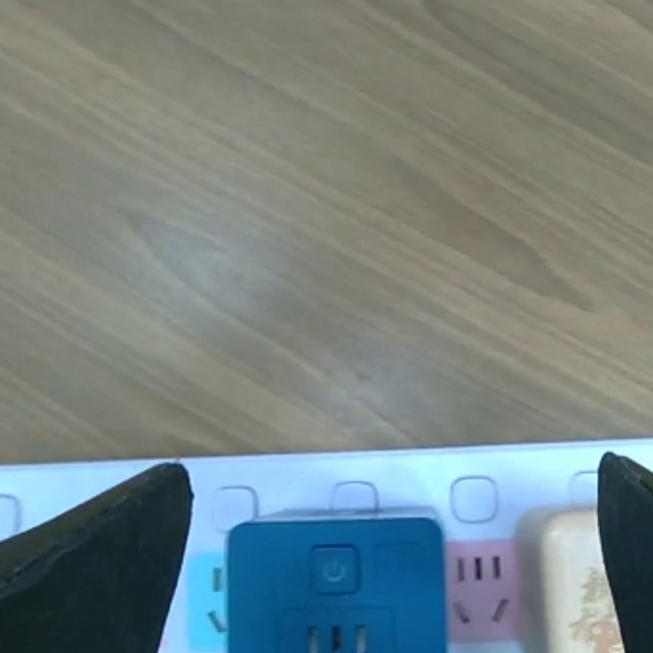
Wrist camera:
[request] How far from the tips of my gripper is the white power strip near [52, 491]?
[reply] around 171 millimeters
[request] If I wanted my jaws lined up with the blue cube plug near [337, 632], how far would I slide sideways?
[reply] 16 millimeters to the left
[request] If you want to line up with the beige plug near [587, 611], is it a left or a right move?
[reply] right
